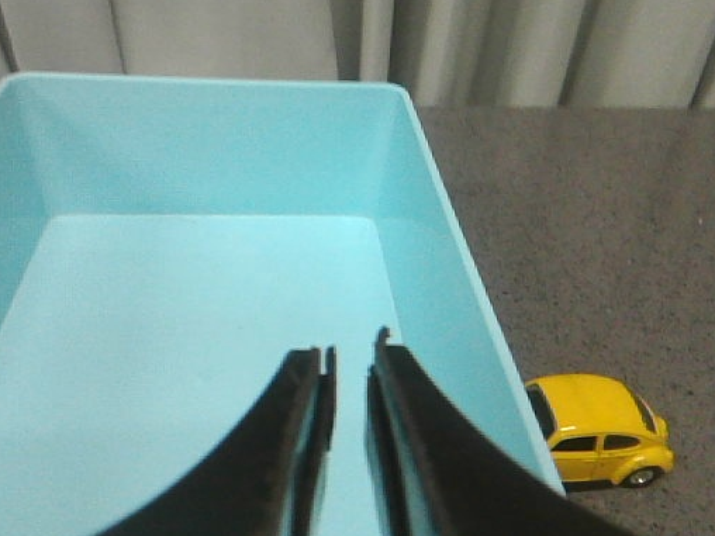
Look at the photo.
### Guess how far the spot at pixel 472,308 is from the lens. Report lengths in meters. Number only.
0.284

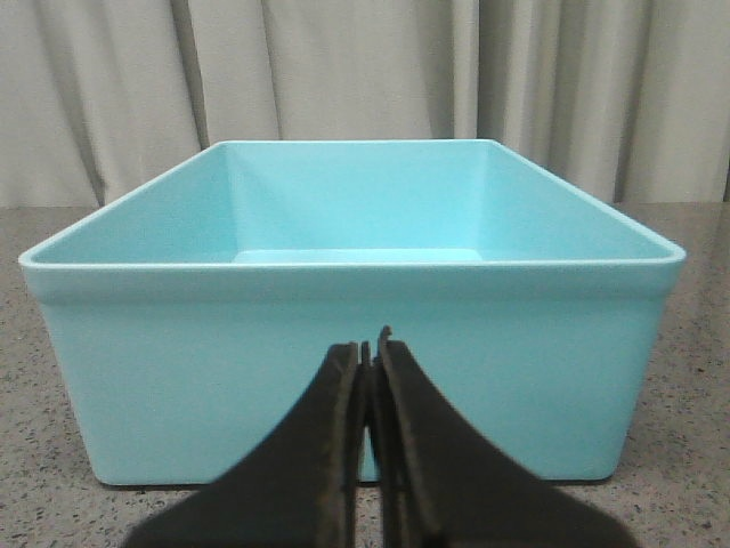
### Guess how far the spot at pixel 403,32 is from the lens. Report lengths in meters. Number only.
0.620

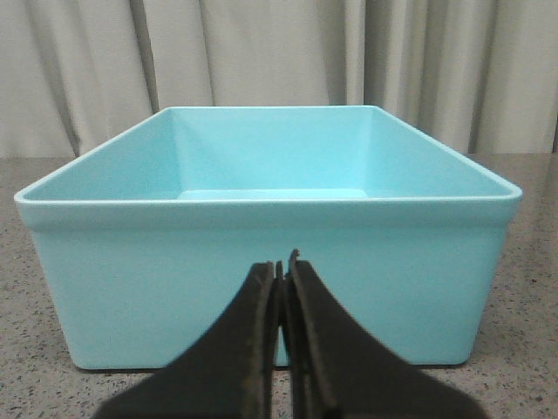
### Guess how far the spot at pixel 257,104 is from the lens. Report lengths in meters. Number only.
0.666

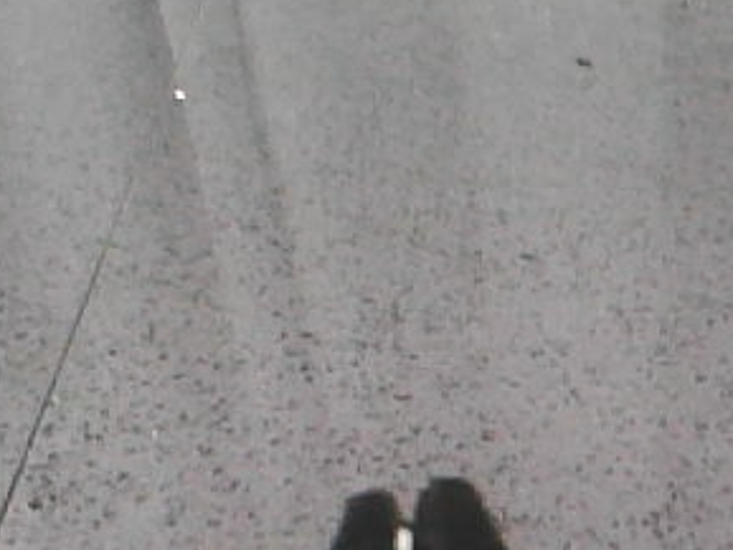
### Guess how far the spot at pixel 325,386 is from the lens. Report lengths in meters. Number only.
0.300

